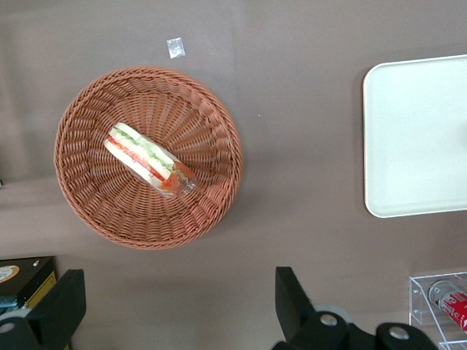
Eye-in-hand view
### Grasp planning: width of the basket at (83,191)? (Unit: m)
I'd say 0.296 m.

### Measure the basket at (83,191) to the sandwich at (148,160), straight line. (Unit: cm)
Straight line: 15.9 cm.

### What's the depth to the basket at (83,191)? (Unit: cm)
Looks like 54.3 cm.

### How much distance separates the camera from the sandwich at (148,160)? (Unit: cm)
It's about 45.7 cm away.

